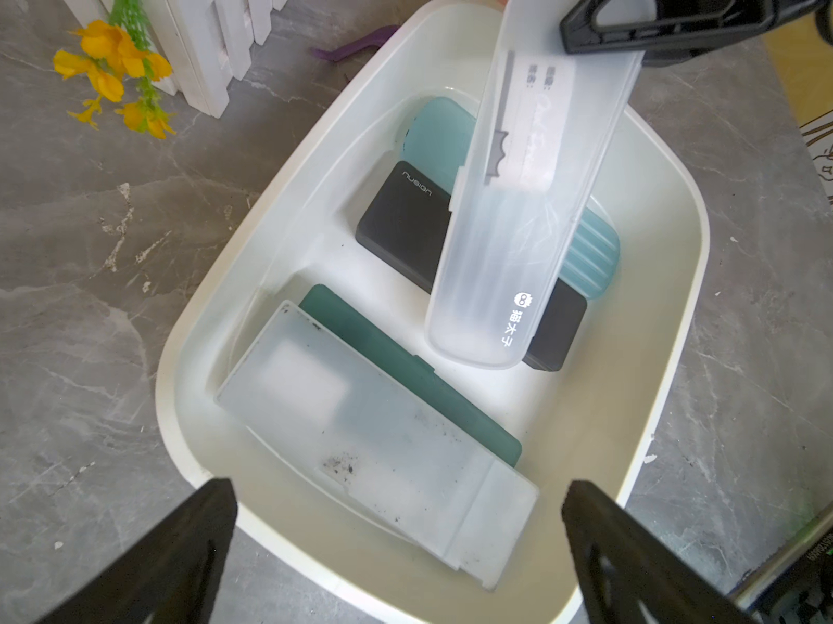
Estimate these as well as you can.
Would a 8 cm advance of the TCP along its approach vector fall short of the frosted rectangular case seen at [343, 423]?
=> yes
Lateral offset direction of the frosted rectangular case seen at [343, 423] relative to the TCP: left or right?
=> Going by the photo, left.
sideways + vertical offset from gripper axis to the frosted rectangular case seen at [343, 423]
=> Move 3.0 cm to the left and 7.1 cm down.
